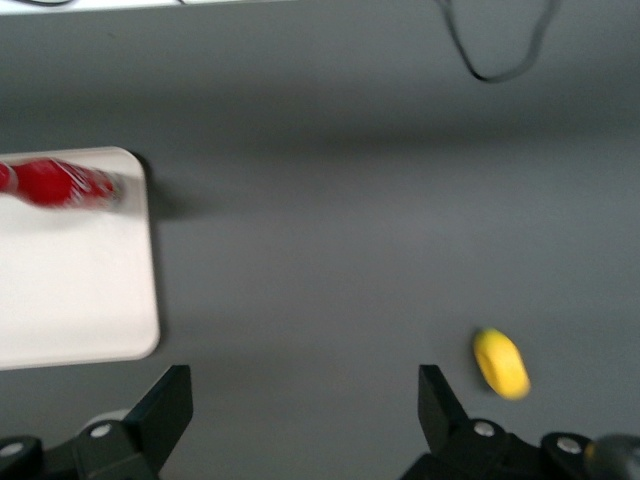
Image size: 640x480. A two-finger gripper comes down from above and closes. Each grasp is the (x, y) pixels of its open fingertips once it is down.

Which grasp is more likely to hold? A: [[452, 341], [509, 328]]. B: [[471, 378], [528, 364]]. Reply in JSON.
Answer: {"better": "B", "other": "slips"}

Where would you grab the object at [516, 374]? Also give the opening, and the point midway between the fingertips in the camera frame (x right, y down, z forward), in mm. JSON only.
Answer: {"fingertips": [[474, 374], [521, 347]], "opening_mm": 70, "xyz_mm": [219, 152, 484]}

